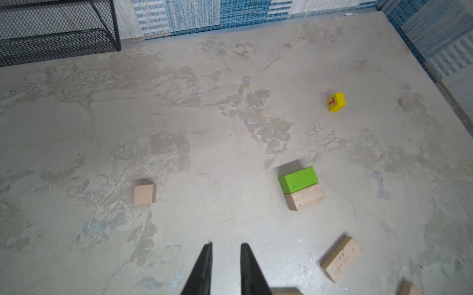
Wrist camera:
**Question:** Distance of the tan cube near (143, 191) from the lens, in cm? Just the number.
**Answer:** 27.9

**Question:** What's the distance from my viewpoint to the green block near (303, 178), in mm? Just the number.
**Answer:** 303

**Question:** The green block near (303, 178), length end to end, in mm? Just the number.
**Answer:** 67

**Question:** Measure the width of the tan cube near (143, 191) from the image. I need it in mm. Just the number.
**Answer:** 33

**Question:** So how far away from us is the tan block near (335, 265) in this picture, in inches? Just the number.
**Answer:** 11.0

